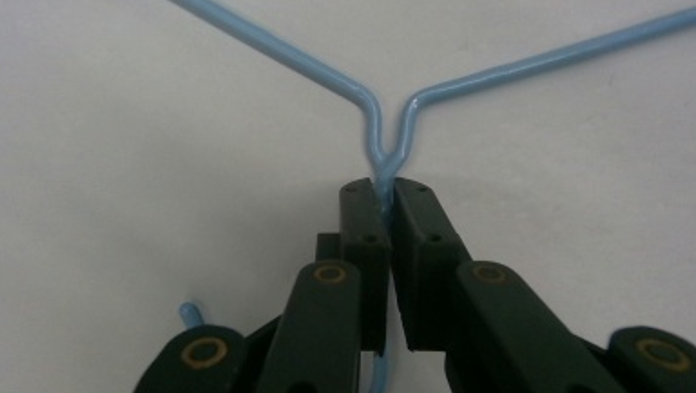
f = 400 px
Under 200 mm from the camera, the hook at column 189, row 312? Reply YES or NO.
YES
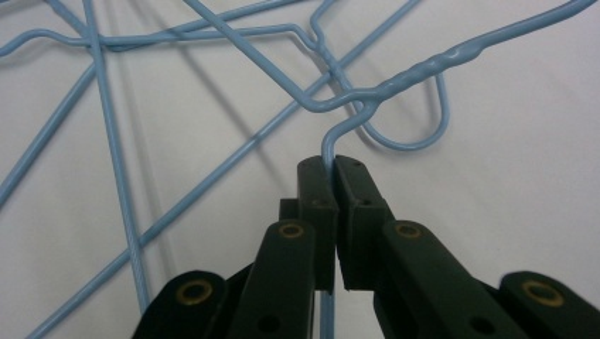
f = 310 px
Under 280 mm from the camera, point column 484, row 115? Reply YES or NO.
YES
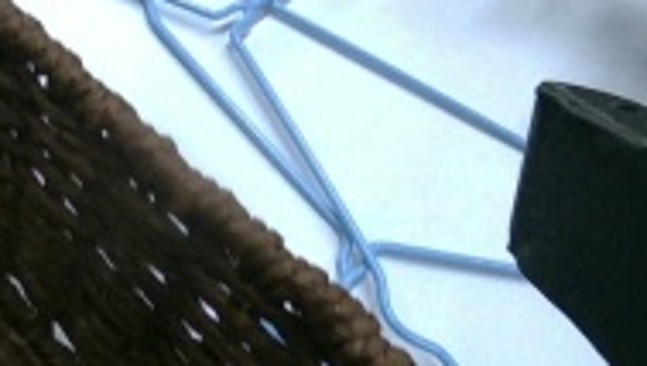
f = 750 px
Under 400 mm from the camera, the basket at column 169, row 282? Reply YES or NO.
YES
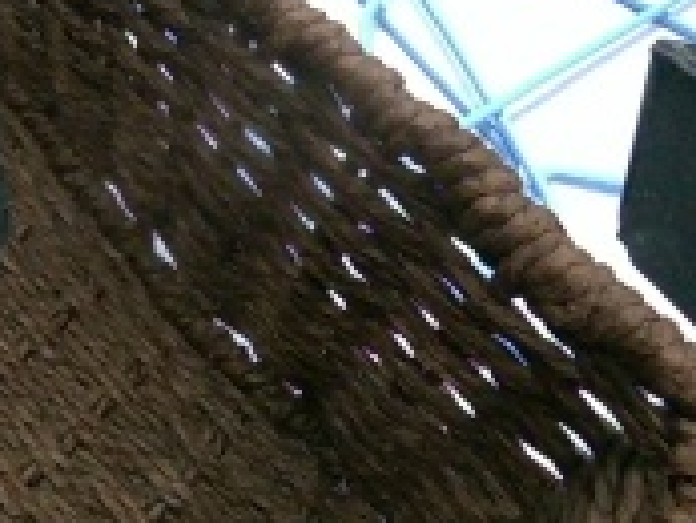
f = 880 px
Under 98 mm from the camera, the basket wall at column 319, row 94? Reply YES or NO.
NO
